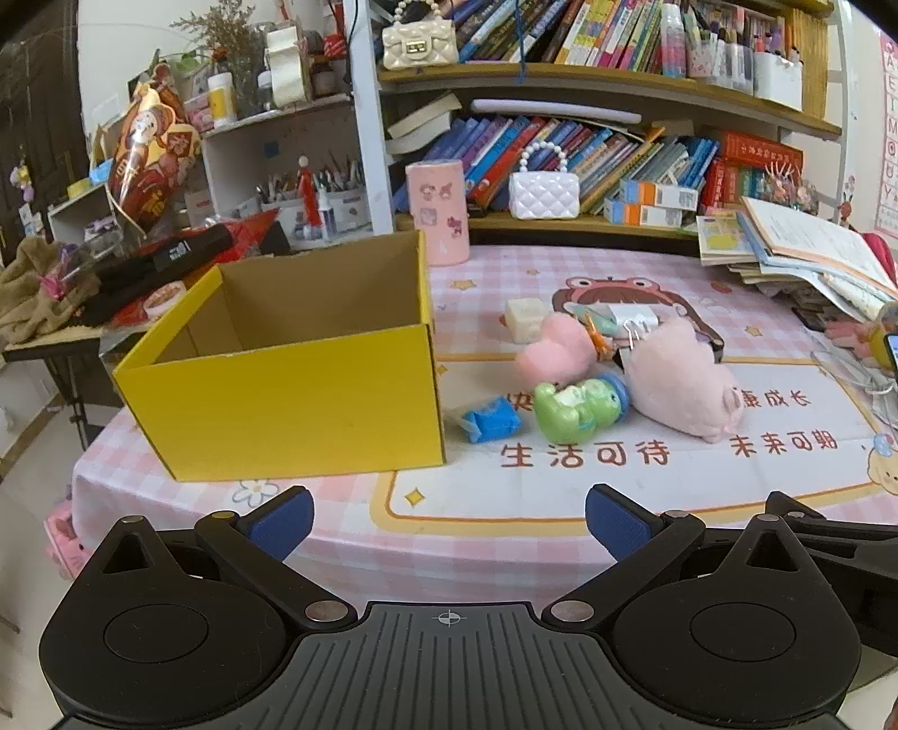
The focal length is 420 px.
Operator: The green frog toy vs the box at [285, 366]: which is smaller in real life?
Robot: The green frog toy
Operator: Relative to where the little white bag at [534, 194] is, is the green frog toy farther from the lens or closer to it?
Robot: Closer
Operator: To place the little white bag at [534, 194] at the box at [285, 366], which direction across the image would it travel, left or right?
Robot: Left
